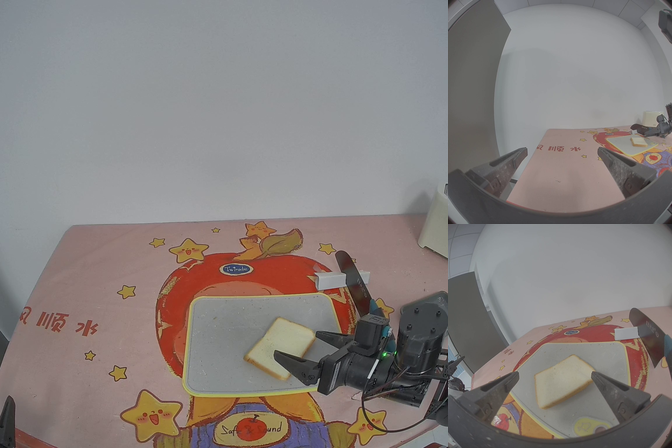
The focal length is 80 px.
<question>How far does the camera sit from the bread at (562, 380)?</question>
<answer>0.13m</answer>
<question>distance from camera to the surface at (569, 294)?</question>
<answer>0.40m</answer>
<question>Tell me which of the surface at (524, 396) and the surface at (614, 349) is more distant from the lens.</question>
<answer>The surface at (614, 349)</answer>
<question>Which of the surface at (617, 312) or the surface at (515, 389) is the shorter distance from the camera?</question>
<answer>The surface at (515, 389)</answer>
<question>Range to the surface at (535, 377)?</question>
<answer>0.16m</answer>
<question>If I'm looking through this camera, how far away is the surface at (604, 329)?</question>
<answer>0.24m</answer>
